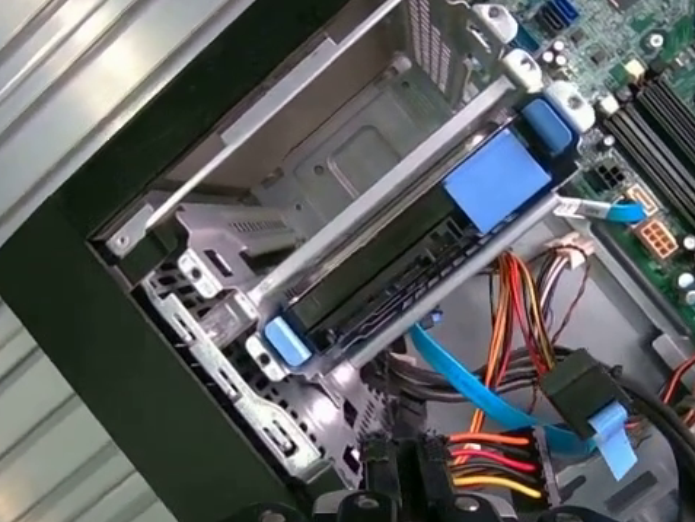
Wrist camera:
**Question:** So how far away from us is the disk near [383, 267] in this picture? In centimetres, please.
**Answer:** 19.0 centimetres

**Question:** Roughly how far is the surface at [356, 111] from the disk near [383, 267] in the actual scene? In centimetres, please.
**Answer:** 17.2 centimetres

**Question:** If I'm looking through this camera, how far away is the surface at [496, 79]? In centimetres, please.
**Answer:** 18.1 centimetres

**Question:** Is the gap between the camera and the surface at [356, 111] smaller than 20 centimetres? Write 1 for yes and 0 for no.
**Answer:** 0

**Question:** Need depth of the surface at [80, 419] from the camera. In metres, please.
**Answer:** 0.383 metres

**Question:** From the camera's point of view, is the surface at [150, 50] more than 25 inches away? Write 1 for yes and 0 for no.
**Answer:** 0

